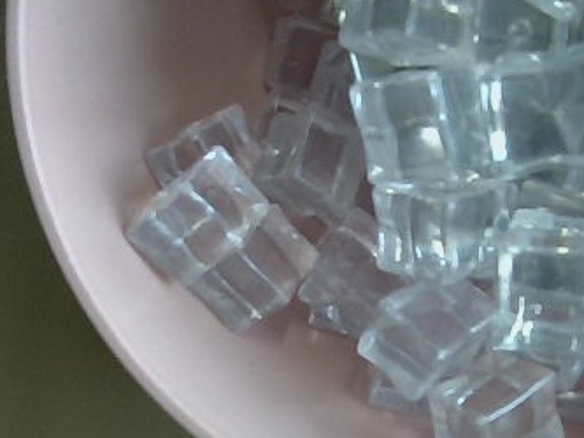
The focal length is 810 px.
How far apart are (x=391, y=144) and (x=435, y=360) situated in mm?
48

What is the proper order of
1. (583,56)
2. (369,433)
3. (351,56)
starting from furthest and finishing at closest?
(369,433), (351,56), (583,56)

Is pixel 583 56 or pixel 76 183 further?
pixel 76 183

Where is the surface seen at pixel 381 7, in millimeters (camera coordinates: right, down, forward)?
(18, -43, 168)

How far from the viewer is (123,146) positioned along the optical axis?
0.661ft

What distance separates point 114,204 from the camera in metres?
0.19

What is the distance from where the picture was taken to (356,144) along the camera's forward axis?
7.94 inches

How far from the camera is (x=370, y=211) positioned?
0.20 meters

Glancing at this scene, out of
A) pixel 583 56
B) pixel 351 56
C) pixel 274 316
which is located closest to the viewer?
pixel 583 56

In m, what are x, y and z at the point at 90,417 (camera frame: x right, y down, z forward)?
(-0.068, 0.067, 0.272)

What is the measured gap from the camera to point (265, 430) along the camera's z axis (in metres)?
0.18

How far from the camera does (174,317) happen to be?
0.19 metres

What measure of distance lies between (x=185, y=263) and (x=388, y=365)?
54 millimetres

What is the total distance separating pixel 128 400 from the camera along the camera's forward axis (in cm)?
27.1

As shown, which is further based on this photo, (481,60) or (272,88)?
(272,88)

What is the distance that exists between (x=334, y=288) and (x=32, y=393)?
12.8 cm

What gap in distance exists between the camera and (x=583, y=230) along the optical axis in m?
0.17

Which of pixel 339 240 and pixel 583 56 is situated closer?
pixel 583 56

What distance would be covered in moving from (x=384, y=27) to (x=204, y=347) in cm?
8.4

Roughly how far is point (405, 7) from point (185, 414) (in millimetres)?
94

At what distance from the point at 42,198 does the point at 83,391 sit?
0.12 meters

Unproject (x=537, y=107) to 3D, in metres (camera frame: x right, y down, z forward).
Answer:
(0.048, -0.022, 0.160)

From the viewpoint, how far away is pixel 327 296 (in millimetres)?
205
